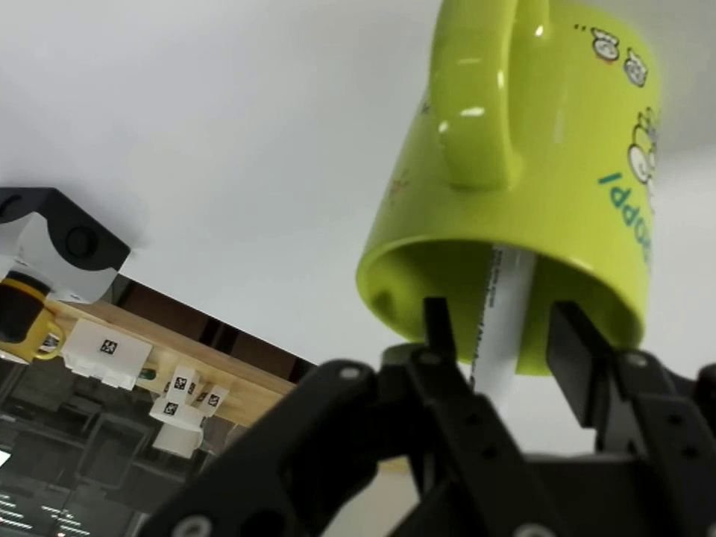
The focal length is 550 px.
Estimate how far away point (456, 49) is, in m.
0.12
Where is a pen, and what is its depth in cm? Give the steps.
Position in the image: (506, 306)
Edges: (480, 323), (521, 332)
Size in pixels = sqrt((521 - 480)^2 + (332 - 323)^2) = 42 px
Real size ≈ 1.4 cm
Distance from the camera = focal length * real size / size in pixels = 550 * 1.4 / 42 = 18.3 cm
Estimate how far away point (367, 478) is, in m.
0.12
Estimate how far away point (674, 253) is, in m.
0.27
